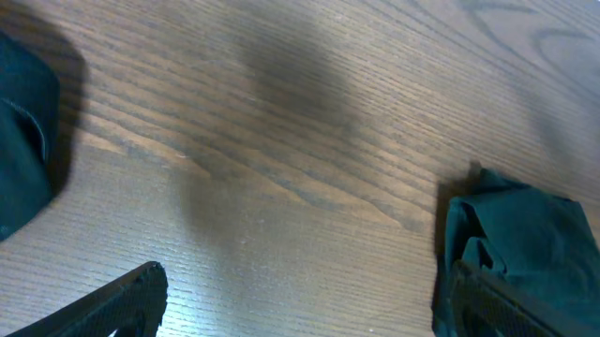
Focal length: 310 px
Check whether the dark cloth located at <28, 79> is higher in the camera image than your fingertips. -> yes
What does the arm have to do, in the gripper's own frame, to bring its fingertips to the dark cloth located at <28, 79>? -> left: 14.5 cm, up: 4.5 cm, forward: 9.4 cm
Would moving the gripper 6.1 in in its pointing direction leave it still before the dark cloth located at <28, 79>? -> no
